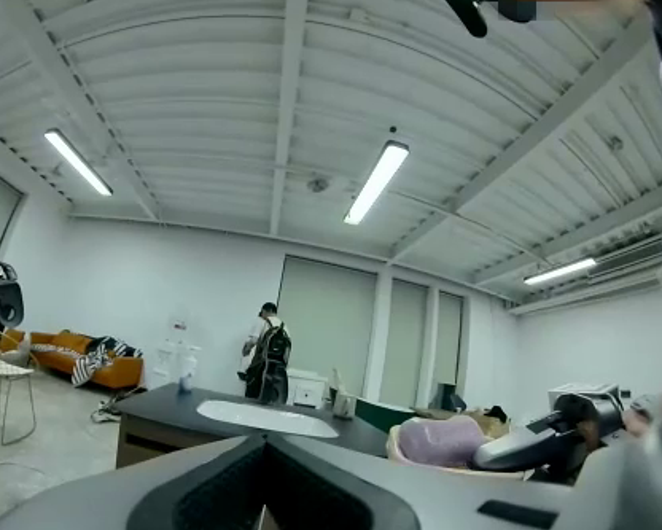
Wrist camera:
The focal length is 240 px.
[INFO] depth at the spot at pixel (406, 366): 12.6 feet
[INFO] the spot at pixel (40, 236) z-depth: 7.1 feet
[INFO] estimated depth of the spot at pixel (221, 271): 11.2 feet
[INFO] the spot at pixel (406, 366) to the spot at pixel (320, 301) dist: 5.9 feet
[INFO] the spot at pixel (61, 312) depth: 7.5 feet
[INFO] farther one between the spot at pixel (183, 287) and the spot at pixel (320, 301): the spot at pixel (320, 301)
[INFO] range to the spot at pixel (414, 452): 0.5 feet
